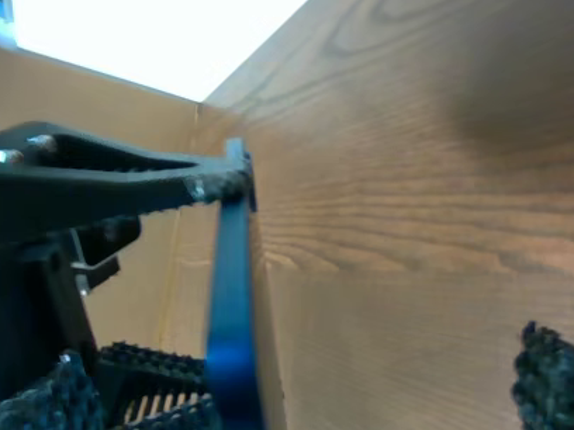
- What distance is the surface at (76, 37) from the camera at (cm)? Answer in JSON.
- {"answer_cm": 78.2}
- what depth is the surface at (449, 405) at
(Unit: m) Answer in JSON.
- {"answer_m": 0.282}
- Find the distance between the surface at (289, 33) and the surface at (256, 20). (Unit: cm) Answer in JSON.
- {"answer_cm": 5.9}
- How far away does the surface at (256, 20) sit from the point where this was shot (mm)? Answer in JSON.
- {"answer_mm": 658}
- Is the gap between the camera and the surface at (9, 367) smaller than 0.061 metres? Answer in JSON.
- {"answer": false}
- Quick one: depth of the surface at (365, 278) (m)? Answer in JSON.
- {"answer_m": 0.382}
